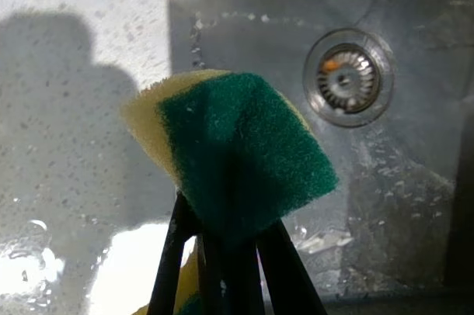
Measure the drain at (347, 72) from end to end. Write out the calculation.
Physical size ≈ 11.4 cm
Edges: (347, 29), (347, 126)
Apparent size = 126 - 29 = 97 px
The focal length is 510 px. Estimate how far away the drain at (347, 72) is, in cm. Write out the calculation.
Distance = focal length × physical size / apparent size = 510 × 11.4 / 97 = 59.9 cm
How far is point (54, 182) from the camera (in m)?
0.330
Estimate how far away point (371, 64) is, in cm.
59.9
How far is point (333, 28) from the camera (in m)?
0.591
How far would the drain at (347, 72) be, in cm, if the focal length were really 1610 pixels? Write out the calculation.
Distance = focal length × physical size / apparent size = 1610 × 11.4 / 97 = 189.2 cm
